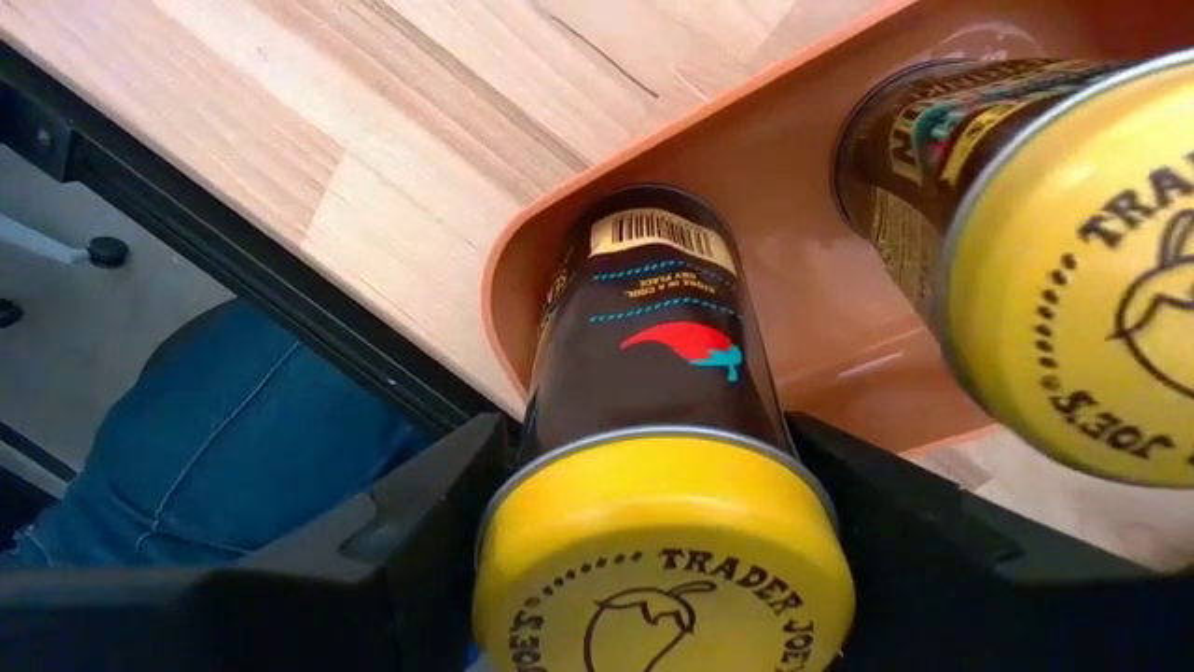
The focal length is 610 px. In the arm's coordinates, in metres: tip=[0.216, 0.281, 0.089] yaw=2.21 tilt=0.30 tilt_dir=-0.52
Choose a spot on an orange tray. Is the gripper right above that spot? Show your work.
Orange tray: at (786, 310)
Going straight down, the gripper lands at: (650, 438)
Error right in the image ≈ 0.025 m
Error up in the image ≈ -0.013 m (as if seen from straight overhead; perspective puts the point's pixel above the landing spot)
Image right, in the arm's axes = (cos(yaw), sin(yaw)) = (cos(2.21), sin(2.21)) = (-0.597, 0.803)
Image up, in the arm's axes = (-sin(yaw), cos(yaw)) = (-0.803, -0.597)
Move = error right × image right + error up × image up = 0.025 × (-0.597, 0.803) + (-0.013) × (-0.803, -0.597) = (-0.004, 0.028) m
Goal = tip + move = (0.216, 0.281) + (-0.004, 0.028) = (0.212, 0.309) m
Length of the move = √((-0.004)² + 0.028²) = 0.028 m
Lined up (within 0.02 m)? 0.028 ≥ 0.02, so no
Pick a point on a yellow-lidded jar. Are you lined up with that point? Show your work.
Yellow-lidded jar: at (659, 501)
Going straight down, the gripper lands at: (650, 438)
Error right in the image ≈ 0.007 m
Error up in the image ≈ 0.018 m (as if seen from straight overhead; perspective puts the point's pixel below the landing spot)
Image right, in the arm's axes = (cos(yaw), sin(yaw)) = (cos(2.21), sin(2.21)) = (-0.597, 0.803)
Image up, in the arm's axes = (-sin(yaw), cos(yaw)) = (-0.803, -0.597)
Move = error right × image right + error up × image up = 0.007 × (-0.597, 0.803) + 0.018 × (-0.803, -0.597) = (-0.019, -0.005) m
Goal = tip + move = (0.216, 0.281) + (-0.019, -0.005) = (0.197, 0.276) m
Length of the move = √((-0.019)² + (-0.005)²) = 0.01965 m
Lined up (within 0.02 m)? 0.01965 < 0.02, so yes
